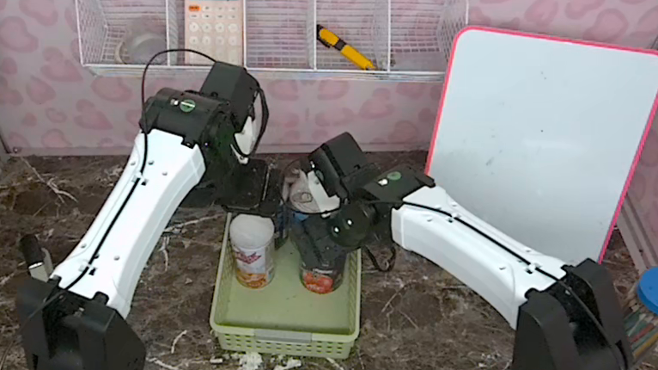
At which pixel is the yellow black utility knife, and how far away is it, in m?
(327, 39), 1.003 m
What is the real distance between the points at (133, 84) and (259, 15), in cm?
28.6
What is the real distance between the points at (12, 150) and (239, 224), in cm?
57.1
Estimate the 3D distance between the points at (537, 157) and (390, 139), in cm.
37.4
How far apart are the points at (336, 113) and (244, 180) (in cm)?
46.4
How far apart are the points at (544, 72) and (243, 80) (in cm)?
43.2
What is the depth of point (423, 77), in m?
0.970
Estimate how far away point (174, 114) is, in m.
0.635
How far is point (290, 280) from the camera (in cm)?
104.7
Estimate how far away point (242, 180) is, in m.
0.788
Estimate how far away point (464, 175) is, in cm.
94.7
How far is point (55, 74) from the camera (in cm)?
114.6
